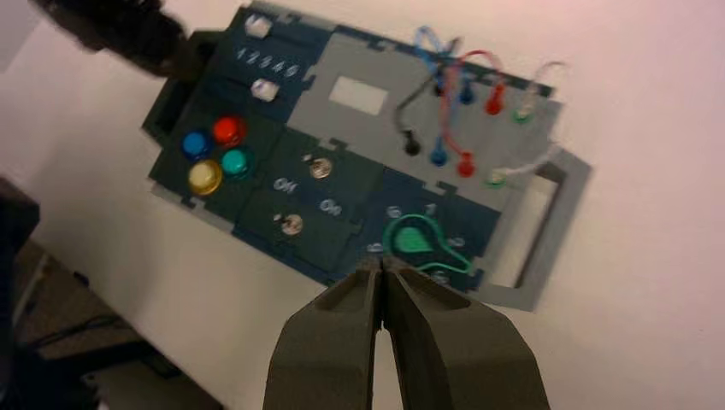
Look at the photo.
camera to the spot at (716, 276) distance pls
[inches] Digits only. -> 12
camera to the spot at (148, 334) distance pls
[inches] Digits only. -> 16
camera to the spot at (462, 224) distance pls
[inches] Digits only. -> 11
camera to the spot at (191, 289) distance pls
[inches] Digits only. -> 16
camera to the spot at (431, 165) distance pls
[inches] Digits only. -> 11
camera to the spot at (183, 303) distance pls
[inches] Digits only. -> 16
